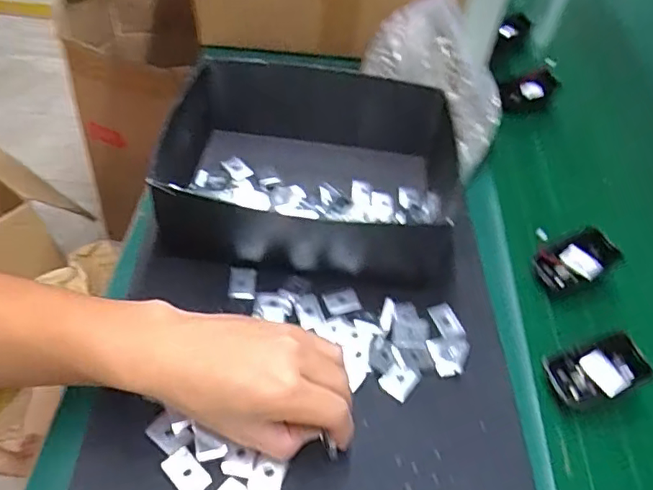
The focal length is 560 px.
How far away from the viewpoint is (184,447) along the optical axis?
0.367m

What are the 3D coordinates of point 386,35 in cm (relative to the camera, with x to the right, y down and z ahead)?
(6.7, -23.1, 61.2)

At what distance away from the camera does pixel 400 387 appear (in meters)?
0.410

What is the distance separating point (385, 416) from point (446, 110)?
301mm

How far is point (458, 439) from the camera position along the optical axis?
15.40 inches

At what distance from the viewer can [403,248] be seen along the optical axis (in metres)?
0.438

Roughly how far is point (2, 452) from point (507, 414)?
39.54 inches

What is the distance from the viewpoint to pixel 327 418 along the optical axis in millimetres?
330

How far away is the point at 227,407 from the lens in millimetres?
326

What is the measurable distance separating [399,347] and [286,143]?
0.271 metres

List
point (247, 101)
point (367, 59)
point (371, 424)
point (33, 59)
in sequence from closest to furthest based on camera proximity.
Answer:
1. point (371, 424)
2. point (247, 101)
3. point (367, 59)
4. point (33, 59)

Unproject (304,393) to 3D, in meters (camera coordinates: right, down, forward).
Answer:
(-0.012, 0.084, 0.316)

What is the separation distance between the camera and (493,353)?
43.3 cm

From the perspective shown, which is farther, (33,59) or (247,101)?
(33,59)

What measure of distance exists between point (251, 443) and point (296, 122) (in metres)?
0.347

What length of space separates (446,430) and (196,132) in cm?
36.5

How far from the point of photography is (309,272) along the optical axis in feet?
1.558

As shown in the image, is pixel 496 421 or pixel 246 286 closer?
pixel 496 421

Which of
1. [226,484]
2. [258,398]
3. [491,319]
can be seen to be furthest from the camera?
[491,319]

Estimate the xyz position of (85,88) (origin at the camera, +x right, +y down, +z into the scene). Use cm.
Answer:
(-50.2, -32.5, 115.7)

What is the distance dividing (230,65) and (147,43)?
103.6 cm

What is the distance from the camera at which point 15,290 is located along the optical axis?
0.344 m
